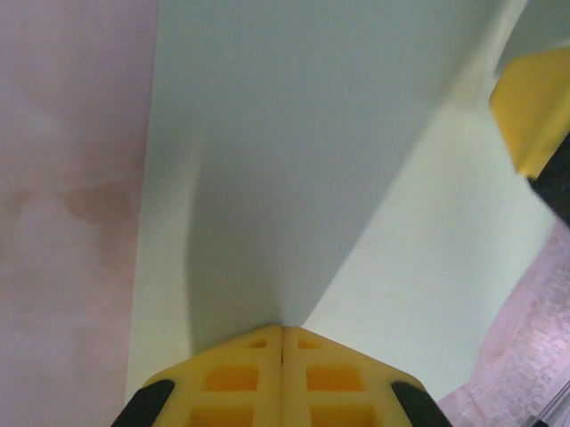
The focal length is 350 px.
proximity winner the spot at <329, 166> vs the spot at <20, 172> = spot at <20, 172>
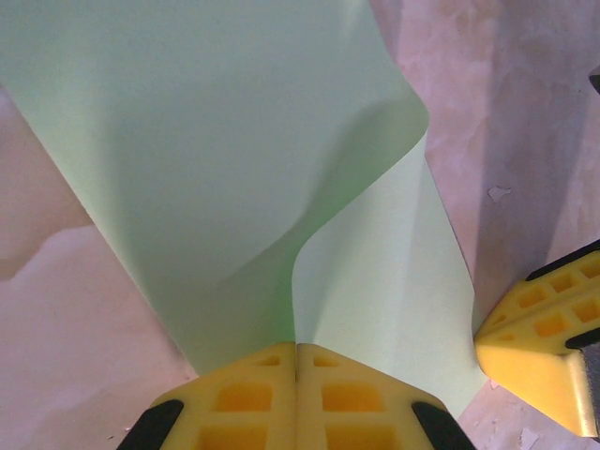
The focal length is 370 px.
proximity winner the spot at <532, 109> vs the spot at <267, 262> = spot at <267, 262>
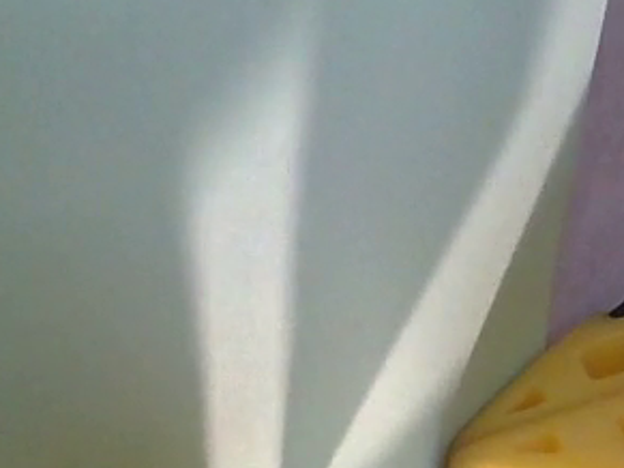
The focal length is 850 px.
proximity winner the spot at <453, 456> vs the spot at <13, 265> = spot at <13, 265>
